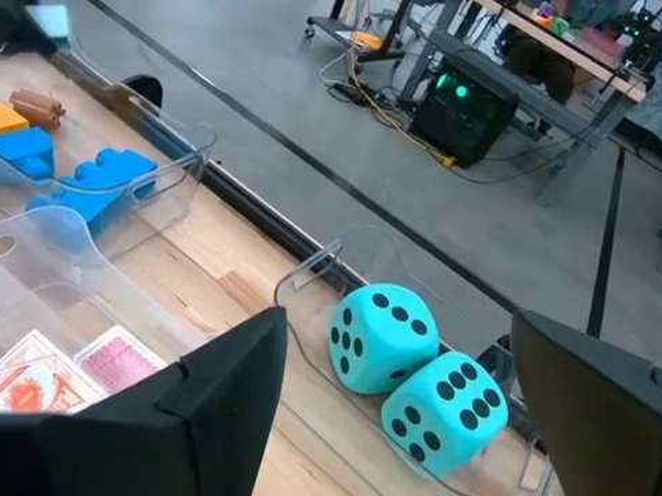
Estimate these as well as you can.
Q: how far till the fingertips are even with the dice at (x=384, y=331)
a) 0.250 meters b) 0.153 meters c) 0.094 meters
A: a
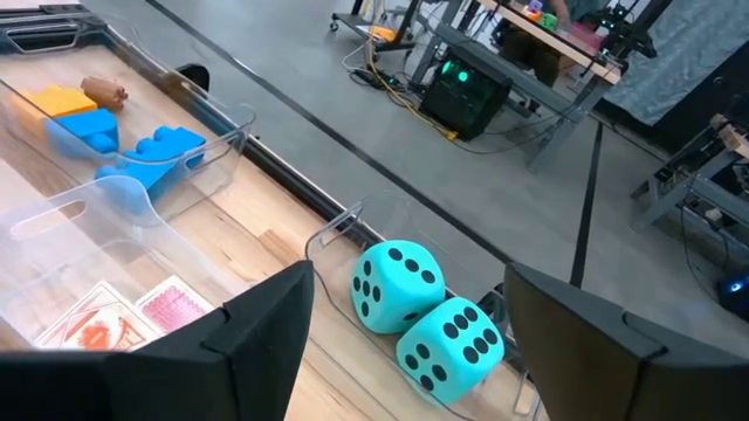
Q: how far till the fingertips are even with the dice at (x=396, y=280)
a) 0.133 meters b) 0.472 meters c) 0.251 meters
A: c
